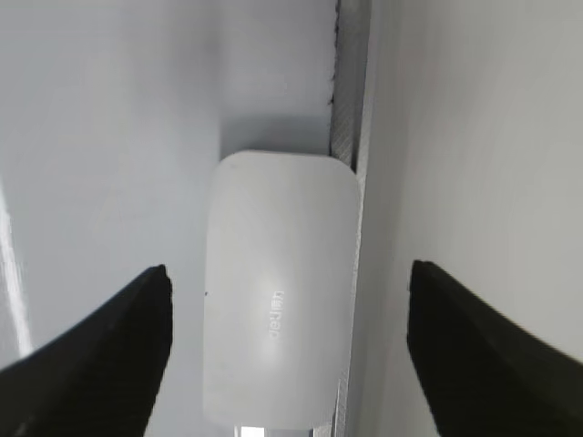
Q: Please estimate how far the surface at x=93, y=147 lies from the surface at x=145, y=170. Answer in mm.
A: 25 millimetres
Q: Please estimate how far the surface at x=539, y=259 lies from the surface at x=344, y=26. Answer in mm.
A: 155 millimetres
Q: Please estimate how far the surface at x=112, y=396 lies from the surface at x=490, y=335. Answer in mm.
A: 71 millimetres
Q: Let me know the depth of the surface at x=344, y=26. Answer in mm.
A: 192 millimetres
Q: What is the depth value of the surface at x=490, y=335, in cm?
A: 8 centimetres
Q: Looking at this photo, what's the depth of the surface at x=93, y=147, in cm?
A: 20 centimetres
